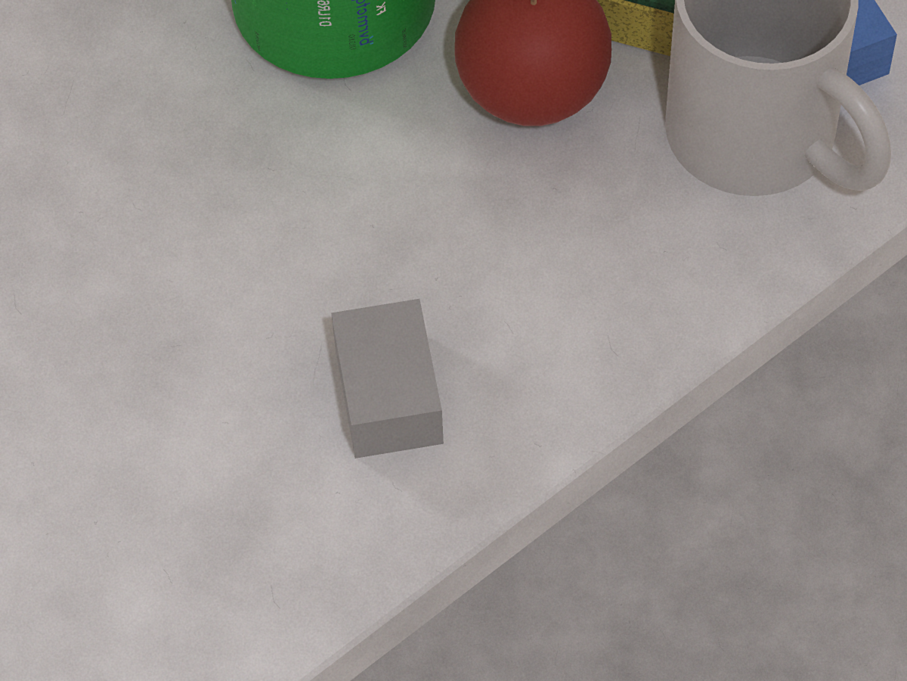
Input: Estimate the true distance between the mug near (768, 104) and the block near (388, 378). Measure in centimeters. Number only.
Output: 18.2
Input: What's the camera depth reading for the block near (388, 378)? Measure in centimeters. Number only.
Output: 103.7
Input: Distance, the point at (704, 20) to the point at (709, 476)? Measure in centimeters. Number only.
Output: 87.7
